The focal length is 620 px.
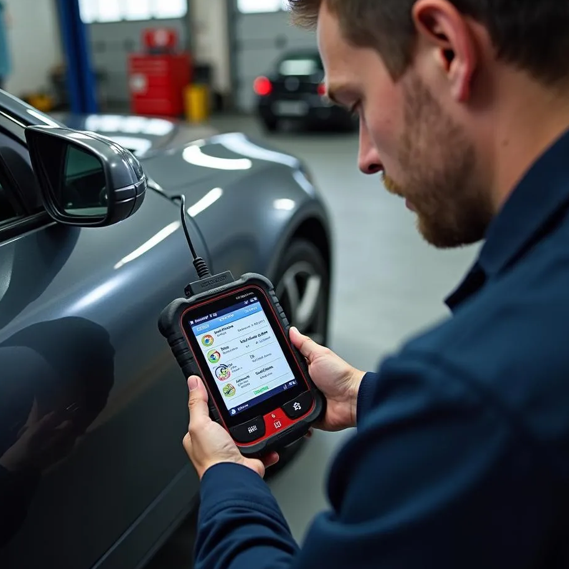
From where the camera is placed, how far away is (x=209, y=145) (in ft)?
6.34

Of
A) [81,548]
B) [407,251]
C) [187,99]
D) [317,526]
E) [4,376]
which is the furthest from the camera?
[187,99]

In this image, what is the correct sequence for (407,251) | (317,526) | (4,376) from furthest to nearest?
(407,251), (4,376), (317,526)

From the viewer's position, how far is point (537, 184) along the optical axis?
62cm

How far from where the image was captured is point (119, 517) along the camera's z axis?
1162 mm

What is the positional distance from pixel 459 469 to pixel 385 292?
8.92 feet

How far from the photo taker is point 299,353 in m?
1.21

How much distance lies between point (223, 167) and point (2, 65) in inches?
189

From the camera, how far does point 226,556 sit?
754 millimetres

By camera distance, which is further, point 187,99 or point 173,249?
point 187,99

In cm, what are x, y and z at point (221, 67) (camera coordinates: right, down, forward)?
(-112, -385, 1097)

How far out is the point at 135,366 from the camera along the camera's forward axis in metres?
1.15

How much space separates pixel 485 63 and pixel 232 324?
26.2 inches

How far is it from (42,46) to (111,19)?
1409 mm

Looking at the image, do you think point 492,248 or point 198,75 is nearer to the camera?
point 492,248

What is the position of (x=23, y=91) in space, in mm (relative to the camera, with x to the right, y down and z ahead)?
(-4709, -3494, 11168)

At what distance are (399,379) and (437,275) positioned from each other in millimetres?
2917

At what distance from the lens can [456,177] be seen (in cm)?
73

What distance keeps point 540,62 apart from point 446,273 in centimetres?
282

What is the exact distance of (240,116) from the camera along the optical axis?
34.1ft

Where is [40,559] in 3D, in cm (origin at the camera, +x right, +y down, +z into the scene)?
(-38, 43, 97)

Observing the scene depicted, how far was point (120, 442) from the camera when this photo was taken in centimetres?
113

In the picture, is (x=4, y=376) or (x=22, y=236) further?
(x=22, y=236)
